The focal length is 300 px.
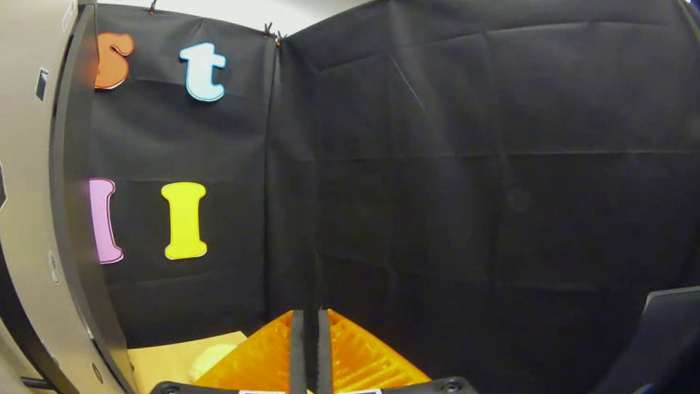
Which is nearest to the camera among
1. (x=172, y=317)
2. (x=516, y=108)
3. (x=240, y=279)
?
(x=516, y=108)

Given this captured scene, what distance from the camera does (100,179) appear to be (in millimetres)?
646

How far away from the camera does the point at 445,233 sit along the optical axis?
2.405ft

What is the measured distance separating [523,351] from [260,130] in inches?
47.40

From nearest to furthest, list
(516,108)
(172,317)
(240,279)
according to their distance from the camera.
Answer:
(516,108)
(172,317)
(240,279)

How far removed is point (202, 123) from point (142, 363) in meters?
0.909

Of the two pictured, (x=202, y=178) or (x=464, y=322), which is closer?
(x=464, y=322)

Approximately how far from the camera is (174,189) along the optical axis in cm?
83.2

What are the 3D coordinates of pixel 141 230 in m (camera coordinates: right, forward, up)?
(-0.648, 0.754, -0.135)

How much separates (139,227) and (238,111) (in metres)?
0.588

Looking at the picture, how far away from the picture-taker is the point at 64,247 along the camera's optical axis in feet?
0.799

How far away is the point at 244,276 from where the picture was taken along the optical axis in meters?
1.030

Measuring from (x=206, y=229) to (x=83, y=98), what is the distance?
2.205 ft

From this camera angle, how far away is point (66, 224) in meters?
0.247

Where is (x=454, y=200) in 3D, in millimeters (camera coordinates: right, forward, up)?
(265, 715, -12)

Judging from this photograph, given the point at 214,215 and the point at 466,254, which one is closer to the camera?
the point at 466,254

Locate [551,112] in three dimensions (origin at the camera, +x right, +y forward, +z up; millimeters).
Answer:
(472, 537, 203)

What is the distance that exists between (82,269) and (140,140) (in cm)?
60.5

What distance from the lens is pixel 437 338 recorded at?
74.0 centimetres

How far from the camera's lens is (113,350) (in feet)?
1.092

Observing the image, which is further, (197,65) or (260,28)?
(260,28)

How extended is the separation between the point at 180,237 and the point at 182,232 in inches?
0.76

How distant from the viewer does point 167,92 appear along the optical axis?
0.781 meters
